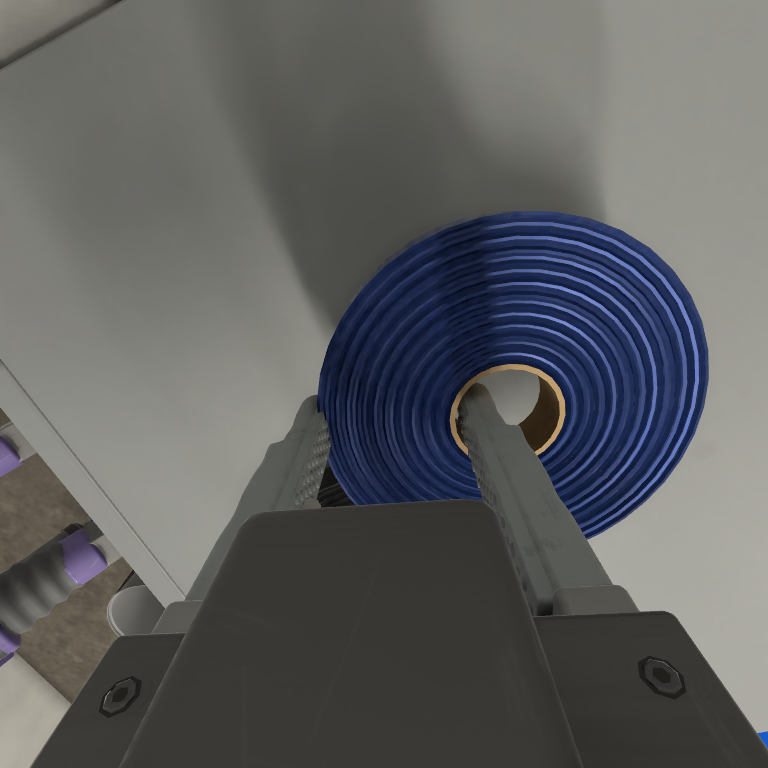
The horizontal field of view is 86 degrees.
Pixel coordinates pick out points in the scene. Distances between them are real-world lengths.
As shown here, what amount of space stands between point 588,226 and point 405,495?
0.115m

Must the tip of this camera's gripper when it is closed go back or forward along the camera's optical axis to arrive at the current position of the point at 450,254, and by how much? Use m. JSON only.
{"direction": "back", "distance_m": 0.039}

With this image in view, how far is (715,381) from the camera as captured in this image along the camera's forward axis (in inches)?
9.02

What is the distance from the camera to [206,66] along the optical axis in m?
0.178

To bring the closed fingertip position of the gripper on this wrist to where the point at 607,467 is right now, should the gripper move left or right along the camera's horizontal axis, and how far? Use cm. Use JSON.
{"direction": "right", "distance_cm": 8.2}

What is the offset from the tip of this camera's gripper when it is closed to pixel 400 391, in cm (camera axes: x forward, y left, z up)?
(-2.1, -0.1, 0.7)

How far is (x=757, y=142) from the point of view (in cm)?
18.4

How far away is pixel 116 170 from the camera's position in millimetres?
194

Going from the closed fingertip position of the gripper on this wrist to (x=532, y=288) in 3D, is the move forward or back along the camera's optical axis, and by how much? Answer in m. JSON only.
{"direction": "back", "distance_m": 0.036}

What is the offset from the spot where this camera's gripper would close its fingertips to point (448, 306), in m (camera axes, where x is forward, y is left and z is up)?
(-0.033, -0.017, 0.035)

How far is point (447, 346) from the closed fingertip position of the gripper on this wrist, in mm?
40

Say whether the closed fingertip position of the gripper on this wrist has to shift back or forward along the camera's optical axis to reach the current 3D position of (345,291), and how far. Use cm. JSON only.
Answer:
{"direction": "forward", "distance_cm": 4.6}

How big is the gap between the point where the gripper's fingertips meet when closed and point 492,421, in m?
0.049

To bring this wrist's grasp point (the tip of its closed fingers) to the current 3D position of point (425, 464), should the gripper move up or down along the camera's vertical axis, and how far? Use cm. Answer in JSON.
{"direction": "down", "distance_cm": 2.2}

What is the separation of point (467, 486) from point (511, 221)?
98mm

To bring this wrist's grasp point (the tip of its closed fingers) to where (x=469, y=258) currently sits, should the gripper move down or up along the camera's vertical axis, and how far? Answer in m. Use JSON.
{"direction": "up", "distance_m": 0.049}

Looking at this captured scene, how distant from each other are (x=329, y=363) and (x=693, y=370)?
12.7 centimetres

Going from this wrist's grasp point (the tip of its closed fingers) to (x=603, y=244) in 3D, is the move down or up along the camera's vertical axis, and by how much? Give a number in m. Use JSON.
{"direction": "up", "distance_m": 0.053}

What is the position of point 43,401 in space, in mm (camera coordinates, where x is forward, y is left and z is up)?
(243, 202, -10)

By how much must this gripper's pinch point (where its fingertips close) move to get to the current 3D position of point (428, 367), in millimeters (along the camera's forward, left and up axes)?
(-25, -11, 15)
